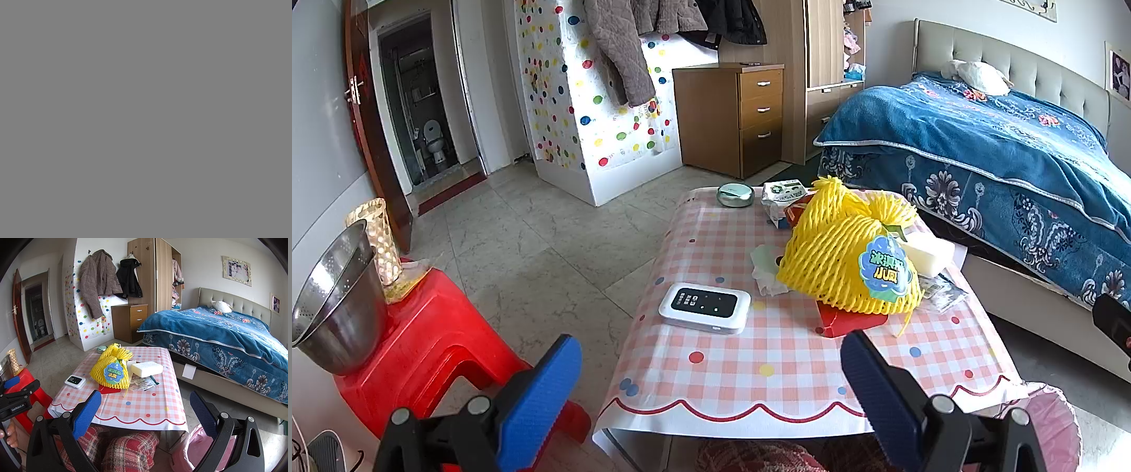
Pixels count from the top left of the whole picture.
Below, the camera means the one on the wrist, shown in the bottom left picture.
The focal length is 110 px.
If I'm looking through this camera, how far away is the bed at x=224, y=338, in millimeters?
488
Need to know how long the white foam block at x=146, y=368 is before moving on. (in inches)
4.6
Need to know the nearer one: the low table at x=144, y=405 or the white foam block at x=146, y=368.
low table
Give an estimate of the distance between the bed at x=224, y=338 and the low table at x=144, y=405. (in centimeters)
53.7
